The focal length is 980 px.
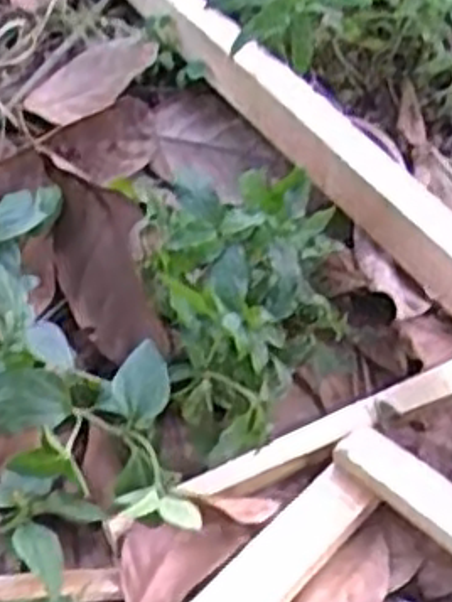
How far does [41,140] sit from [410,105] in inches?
9.84

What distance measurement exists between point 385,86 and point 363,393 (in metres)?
0.23

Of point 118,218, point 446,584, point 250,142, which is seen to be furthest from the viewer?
point 250,142

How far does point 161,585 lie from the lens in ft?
1.64

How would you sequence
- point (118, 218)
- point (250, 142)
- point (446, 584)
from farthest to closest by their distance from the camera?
point (250, 142), point (118, 218), point (446, 584)

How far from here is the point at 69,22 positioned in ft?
2.14

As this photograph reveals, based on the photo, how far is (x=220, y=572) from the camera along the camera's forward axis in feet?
1.66

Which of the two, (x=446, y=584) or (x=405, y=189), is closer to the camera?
(x=446, y=584)

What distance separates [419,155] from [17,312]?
308 millimetres

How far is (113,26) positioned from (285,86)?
0.13 meters

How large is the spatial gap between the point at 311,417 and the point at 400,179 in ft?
0.50

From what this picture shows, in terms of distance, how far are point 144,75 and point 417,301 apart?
0.750 ft

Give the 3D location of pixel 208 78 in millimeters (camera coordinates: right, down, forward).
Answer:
(-11, -144, 624)

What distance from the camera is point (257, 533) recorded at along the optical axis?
0.52 metres

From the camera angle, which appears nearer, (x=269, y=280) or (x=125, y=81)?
(x=269, y=280)

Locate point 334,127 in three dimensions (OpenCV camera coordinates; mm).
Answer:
(67, -108, 605)

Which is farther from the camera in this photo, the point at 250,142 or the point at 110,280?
the point at 250,142

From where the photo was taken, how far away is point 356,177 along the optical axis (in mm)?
583

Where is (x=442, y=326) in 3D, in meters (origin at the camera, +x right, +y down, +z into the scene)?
(0.133, 0.015, 0.613)

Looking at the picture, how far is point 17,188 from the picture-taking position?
613mm

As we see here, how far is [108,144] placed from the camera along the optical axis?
61.8cm

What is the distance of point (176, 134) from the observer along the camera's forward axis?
634 mm

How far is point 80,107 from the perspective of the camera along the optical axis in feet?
2.12
